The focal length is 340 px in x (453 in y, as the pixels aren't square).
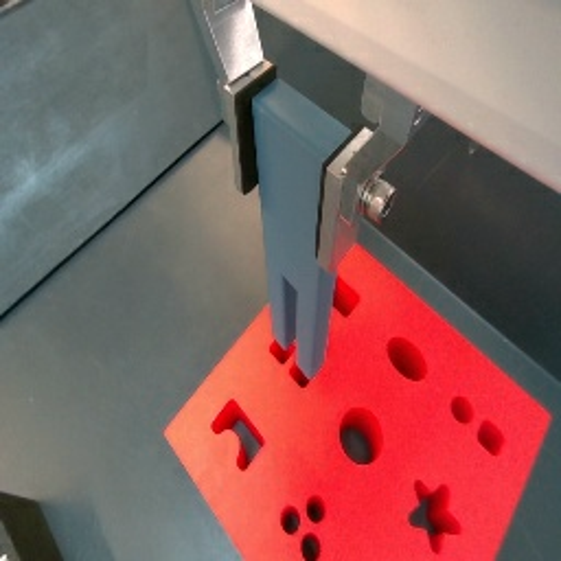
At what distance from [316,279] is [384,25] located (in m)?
0.085

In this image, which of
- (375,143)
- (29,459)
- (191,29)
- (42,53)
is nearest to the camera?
(375,143)

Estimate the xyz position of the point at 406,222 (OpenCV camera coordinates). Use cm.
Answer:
(15.1, -5.0, 39.0)

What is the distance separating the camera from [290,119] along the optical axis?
11.9cm

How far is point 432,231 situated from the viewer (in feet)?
1.215

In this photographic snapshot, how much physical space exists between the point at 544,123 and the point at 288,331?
0.561ft

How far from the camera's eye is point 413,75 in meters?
0.076

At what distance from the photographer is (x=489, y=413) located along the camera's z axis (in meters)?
0.279

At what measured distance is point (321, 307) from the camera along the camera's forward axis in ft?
0.548

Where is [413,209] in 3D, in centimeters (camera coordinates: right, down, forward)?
(15.3, -5.9, 37.6)

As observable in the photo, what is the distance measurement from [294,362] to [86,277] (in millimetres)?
274

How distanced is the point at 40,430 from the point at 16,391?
4.9cm

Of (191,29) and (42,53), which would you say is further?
(191,29)

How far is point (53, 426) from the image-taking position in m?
0.340

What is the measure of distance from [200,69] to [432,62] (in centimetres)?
49.2

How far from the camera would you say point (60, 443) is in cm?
33.2

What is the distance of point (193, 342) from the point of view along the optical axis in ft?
1.215

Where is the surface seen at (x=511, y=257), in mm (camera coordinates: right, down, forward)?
(224, -16, 320)

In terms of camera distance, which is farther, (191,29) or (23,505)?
(191,29)

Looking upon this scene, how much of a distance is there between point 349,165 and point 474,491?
246 millimetres

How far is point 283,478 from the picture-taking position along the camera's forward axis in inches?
10.43

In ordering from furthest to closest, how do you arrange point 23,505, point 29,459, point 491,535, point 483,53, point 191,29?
point 191,29, point 29,459, point 23,505, point 491,535, point 483,53

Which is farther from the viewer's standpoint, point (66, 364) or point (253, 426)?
point (66, 364)
